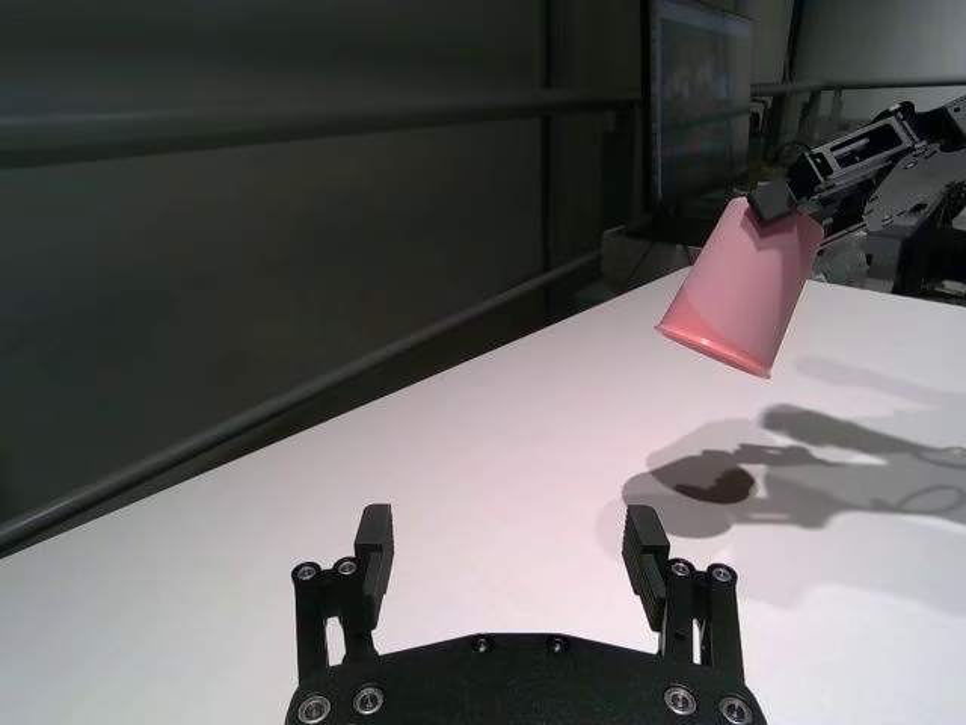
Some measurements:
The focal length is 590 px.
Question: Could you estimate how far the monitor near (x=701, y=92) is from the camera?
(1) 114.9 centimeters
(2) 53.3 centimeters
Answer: 1

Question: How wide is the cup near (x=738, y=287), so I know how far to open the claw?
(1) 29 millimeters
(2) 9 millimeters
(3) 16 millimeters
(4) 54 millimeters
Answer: 4

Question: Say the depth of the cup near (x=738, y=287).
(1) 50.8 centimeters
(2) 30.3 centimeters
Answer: 2

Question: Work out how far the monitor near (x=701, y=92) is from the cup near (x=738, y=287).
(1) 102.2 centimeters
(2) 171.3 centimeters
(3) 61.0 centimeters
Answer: 1

